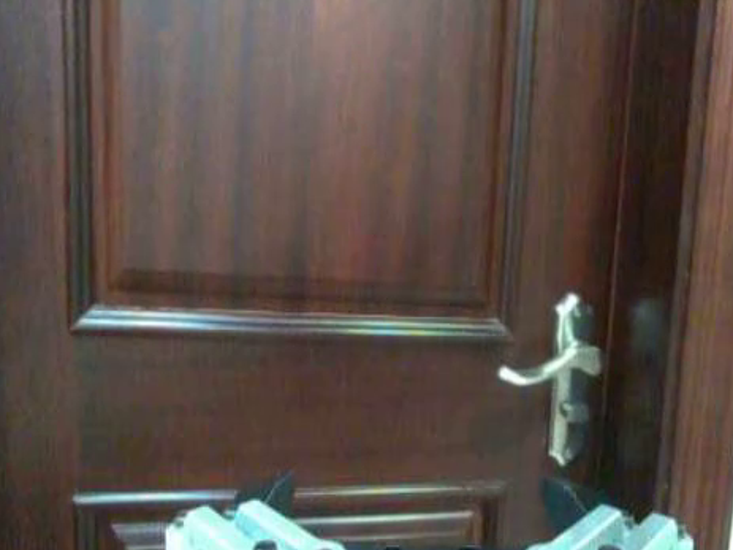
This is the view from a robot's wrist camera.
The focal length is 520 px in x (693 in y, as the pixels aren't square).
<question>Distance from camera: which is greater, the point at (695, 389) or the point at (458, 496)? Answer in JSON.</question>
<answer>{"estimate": "point at (458, 496)"}</answer>
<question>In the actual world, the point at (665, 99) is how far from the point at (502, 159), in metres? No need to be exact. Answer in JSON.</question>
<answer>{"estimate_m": 0.16}</answer>
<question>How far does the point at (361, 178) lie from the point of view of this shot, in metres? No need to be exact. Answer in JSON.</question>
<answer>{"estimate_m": 0.52}</answer>
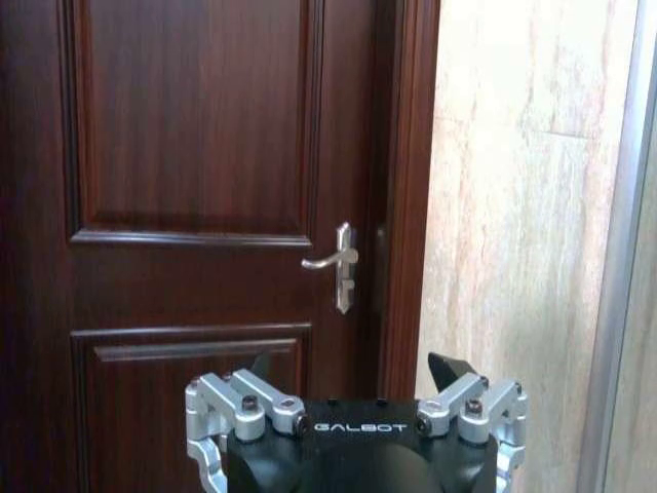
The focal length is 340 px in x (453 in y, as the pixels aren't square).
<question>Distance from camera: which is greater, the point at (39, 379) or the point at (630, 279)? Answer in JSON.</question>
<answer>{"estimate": "point at (630, 279)"}</answer>
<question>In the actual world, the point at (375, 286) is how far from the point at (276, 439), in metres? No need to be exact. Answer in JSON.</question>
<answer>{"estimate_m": 0.56}</answer>
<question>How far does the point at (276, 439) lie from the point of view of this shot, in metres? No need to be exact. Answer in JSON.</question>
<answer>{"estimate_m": 0.14}</answer>
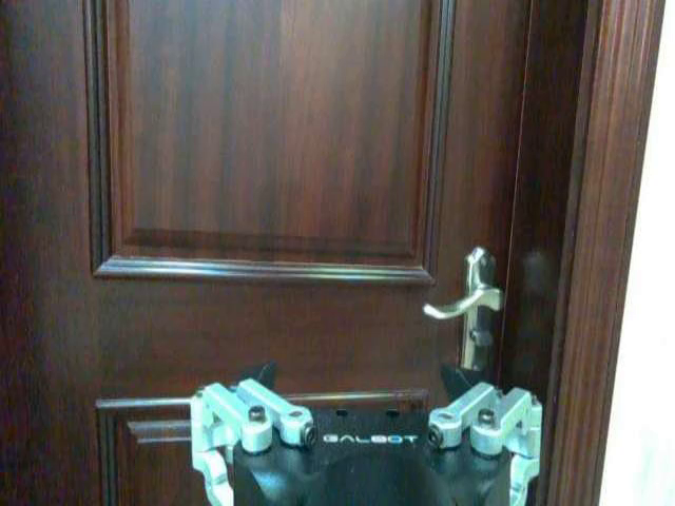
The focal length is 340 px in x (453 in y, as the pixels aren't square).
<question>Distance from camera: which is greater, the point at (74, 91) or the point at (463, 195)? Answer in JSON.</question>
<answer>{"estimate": "point at (463, 195)"}</answer>
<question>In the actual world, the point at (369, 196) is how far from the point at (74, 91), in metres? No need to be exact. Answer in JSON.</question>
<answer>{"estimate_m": 0.36}</answer>
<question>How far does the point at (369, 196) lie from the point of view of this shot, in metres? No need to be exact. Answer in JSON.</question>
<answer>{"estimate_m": 0.47}</answer>
